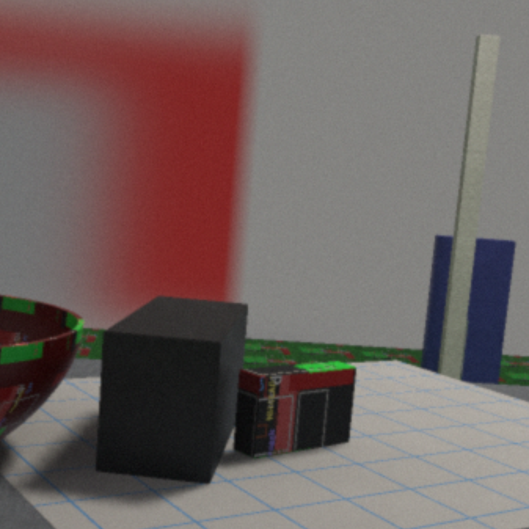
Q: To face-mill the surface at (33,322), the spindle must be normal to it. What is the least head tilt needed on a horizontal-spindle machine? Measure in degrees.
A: 15 degrees
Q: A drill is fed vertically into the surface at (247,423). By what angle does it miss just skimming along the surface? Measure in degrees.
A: 0 degrees
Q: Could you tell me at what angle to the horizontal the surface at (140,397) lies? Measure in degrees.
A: 90 degrees
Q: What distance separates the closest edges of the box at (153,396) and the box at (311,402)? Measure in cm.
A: 0.5 cm
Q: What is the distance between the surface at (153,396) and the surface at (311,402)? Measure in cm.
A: 11.5 cm
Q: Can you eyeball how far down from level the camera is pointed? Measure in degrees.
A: 6 degrees
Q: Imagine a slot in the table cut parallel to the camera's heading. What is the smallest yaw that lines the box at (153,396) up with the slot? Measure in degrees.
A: 4 degrees
